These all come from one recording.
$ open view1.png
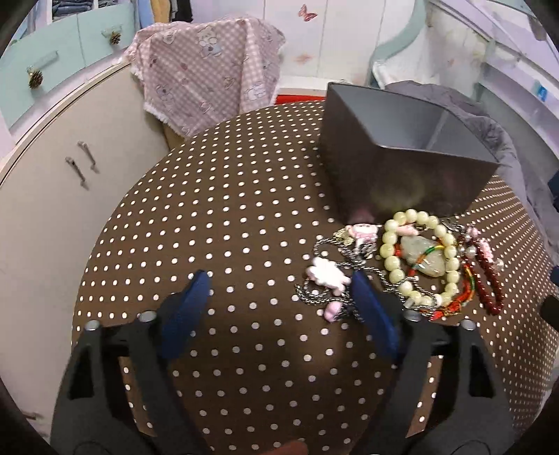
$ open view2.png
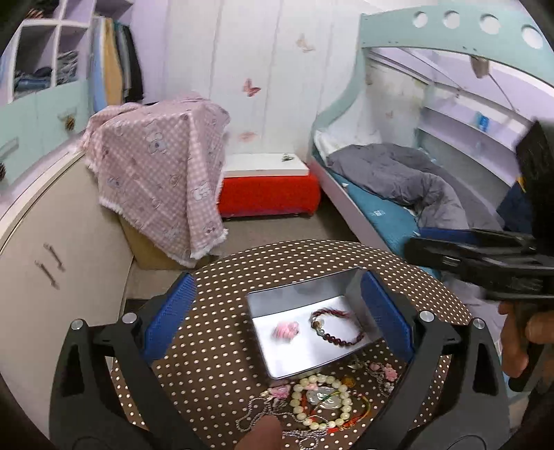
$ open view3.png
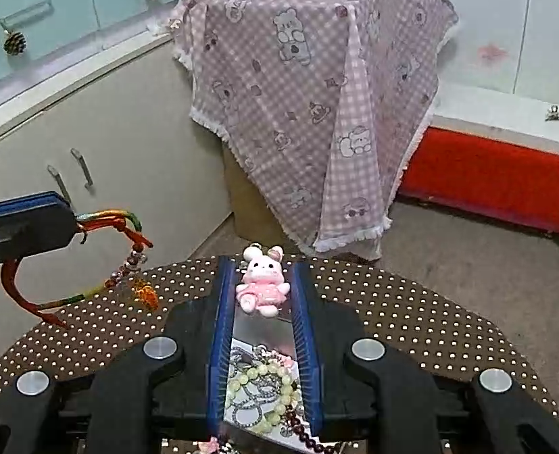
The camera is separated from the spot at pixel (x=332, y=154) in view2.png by one hundred thirty-six centimetres.
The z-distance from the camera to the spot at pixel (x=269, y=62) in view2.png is one hundred seventeen centimetres.
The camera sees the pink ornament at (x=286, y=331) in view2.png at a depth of twenty-two centimetres.
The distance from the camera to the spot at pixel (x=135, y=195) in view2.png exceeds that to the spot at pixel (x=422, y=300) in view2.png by forty-nine centimetres.
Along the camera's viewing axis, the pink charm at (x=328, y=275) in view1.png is twelve centimetres out.
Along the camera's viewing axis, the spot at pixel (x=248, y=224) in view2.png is one hundred forty-seven centimetres out.
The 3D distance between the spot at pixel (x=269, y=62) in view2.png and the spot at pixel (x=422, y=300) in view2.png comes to one hundred fifty centimetres.
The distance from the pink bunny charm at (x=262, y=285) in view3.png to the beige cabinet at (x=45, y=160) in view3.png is eighty centimetres.
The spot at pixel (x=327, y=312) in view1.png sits eleven centimetres from the camera.
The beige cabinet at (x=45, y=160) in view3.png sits seventy-six centimetres from the camera.
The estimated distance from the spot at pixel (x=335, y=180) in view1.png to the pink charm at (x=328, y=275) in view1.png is seven centimetres.
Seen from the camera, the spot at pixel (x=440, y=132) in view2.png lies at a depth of one hundred forty-three centimetres.
